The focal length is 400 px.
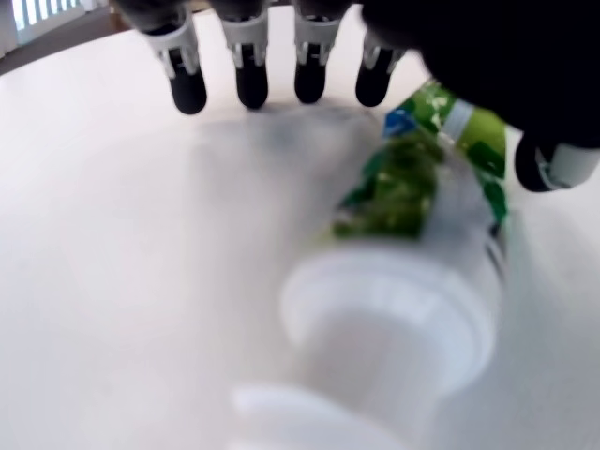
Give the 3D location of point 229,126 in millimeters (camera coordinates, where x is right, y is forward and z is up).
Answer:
(-29, 161, 43)

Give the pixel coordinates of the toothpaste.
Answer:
[421,178]

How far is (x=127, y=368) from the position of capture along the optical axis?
0.086 metres

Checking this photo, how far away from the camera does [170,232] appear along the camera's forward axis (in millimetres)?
118

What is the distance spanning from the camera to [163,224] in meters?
0.120

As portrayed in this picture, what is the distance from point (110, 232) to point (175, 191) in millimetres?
28

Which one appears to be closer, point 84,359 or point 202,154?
point 84,359

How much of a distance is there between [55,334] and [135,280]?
30 millimetres

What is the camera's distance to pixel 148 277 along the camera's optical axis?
0.346ft

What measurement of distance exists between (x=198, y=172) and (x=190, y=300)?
0.055 metres

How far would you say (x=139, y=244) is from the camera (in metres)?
0.114

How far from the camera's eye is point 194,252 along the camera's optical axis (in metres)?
0.112

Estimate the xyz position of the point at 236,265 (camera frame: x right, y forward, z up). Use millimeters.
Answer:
(-17, 110, -11)

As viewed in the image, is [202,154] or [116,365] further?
[202,154]

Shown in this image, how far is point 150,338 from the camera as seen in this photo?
9.3cm

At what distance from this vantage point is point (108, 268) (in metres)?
0.107

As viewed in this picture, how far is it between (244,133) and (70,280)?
9.0 cm
